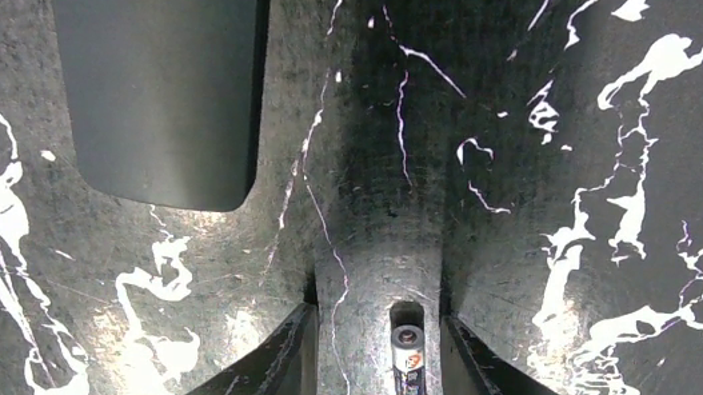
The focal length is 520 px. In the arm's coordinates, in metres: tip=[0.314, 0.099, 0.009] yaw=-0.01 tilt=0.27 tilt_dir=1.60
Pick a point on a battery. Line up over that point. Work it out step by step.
Battery: at (408, 338)
Where the gripper would land: (386, 322)
Offset right in the image ≈ 0.006 m
Offset up in the image ≈ -0.003 m
Image right, in the arm's axes = (cos(yaw), sin(yaw)) = (cos(-0.01), sin(-0.01)) = (1.000, -0.010)
Image up, in the arm's axes = (-sin(yaw), cos(yaw)) = (0.010, 1.000)
Move = offset right × image right + offset up × image up = 0.006 × (1.000, -0.010) + (-0.003) × (0.010, 1.000) = (0.006, -0.003) m
Goal = tip + move = (0.314, 0.099) + (0.006, -0.003) = (0.320, 0.096) m
Distance to move = √(0.006² + (-0.003)²) = 0.007 m
Lined up before moving (within 0.02 m)? 0.007 < 0.02, so yes
